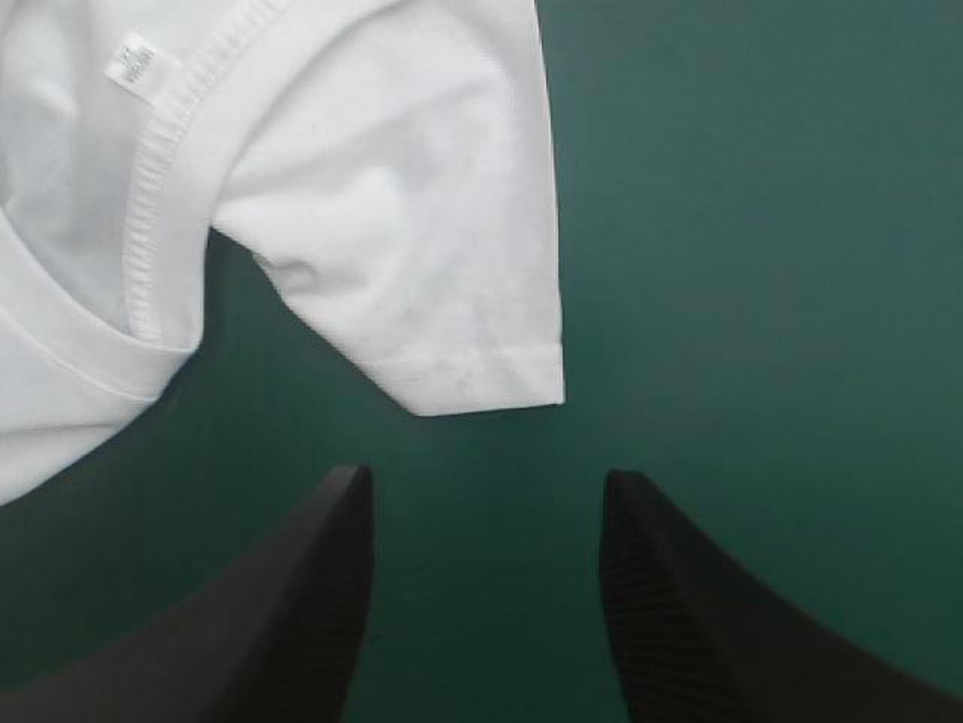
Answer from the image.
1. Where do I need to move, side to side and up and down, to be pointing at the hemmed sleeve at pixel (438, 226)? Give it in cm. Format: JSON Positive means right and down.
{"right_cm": -1.5, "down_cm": -1.8}
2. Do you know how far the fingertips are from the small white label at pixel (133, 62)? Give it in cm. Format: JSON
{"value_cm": 19.6}
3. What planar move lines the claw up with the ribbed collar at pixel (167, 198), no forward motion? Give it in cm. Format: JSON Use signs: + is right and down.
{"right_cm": -10.2, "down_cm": -2.7}
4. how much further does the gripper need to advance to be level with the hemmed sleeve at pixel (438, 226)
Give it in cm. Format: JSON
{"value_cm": 13.5}
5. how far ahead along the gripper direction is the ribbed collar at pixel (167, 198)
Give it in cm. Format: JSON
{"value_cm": 13.7}
